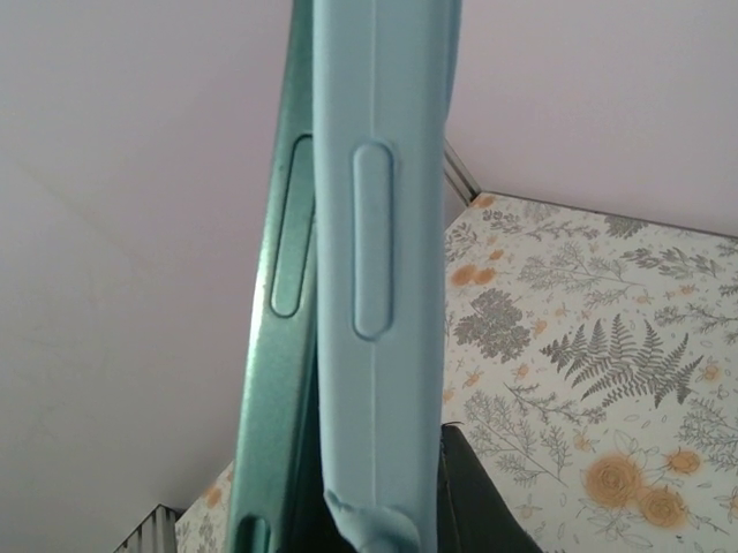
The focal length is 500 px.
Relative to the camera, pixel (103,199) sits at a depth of 26 inches.
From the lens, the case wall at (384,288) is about 2 inches away.
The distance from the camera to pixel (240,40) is 26 inches.
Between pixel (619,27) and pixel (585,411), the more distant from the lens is pixel (585,411).
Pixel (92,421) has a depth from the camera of 29 inches.
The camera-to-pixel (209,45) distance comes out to 26 inches.
